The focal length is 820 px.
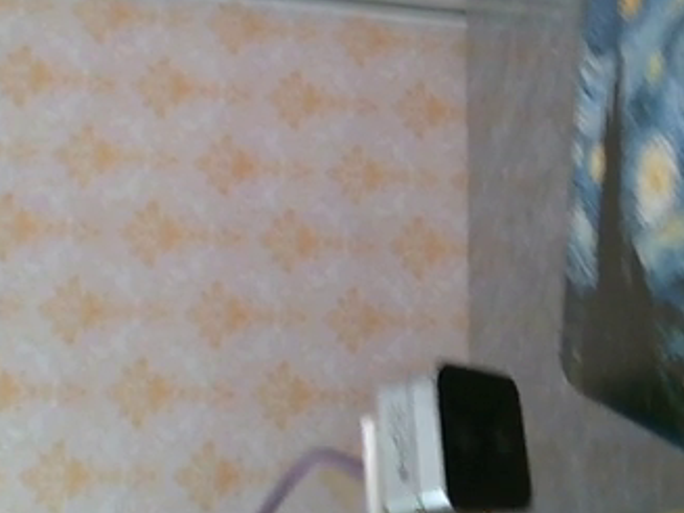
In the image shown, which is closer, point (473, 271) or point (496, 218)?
point (496, 218)

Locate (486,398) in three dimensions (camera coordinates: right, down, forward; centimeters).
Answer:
(4.2, 4.2, 23.6)

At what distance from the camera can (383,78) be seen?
2.699ft

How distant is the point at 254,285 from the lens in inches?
30.46

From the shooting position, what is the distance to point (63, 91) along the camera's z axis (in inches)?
31.27

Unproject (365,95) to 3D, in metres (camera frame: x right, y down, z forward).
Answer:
(0.024, -0.160, 0.818)

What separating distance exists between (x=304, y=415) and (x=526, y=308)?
0.284m

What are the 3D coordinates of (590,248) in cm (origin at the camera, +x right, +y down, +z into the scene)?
(7.3, -0.2, 23.3)

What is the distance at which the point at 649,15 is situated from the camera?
0.199 metres

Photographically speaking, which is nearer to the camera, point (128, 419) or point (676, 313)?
point (676, 313)

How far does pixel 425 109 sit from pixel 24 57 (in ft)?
1.235

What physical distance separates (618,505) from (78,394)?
51.0cm

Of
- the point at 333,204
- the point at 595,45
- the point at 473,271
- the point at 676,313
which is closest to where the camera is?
the point at 676,313

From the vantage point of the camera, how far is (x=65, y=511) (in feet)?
2.380

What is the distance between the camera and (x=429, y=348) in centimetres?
77.3

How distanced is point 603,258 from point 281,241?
1.885ft

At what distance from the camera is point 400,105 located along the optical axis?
0.818 meters

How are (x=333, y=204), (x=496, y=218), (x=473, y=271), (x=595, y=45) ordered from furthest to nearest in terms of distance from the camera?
(x=333, y=204) → (x=473, y=271) → (x=496, y=218) → (x=595, y=45)

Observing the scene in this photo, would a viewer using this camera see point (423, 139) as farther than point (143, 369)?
Yes

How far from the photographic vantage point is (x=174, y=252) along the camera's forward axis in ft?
2.539

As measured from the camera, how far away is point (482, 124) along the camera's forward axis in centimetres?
68.9

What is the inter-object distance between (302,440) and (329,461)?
0.102 ft

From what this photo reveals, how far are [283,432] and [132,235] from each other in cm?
22.4
